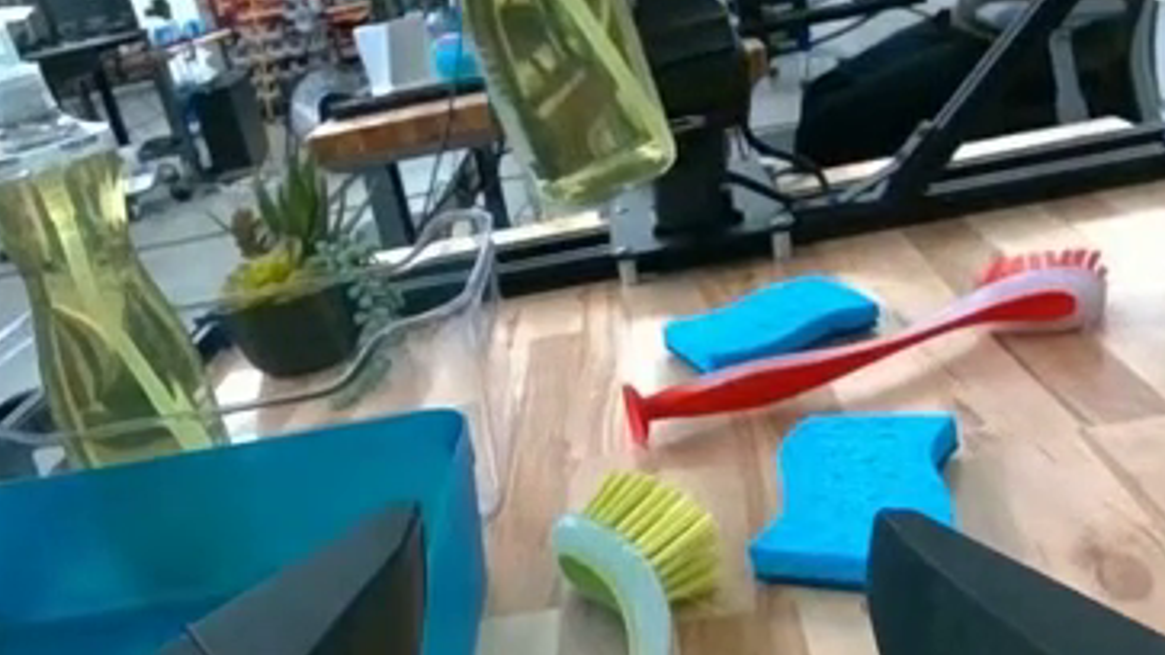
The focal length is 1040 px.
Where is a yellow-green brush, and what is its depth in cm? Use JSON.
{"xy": [640, 553], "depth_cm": 38.4}
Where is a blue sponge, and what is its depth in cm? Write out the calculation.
Position in the image: (861, 463)
Edges: (784, 502), (951, 502)
Size in the image = 951 - 784 = 167 px
True size: about 6.4 cm
Depth = focal length * true size / size in the image = 1040 * 6.4 / 167 = 39.9 cm
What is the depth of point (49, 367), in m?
0.470
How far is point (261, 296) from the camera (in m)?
0.664
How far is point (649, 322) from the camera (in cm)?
67.8
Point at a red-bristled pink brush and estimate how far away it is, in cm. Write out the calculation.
Position in the image: (1038, 293)
Edges: (623, 404), (1106, 274)
Size in the image = sqrt((1106 - 623)^2 + (404 - 274)^2) = 500 px
True size: about 25.9 cm
Depth = focal length * true size / size in the image = 1040 * 25.9 / 500 = 53.9 cm
